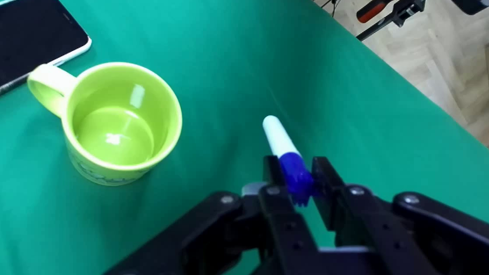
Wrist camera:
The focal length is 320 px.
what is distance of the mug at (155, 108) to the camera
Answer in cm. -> ~29.3 cm
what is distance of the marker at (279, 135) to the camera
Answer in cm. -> ~20.4 cm
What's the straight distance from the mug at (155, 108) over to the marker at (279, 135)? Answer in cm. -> ~13.8 cm
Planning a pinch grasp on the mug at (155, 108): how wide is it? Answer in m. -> ~0.082 m
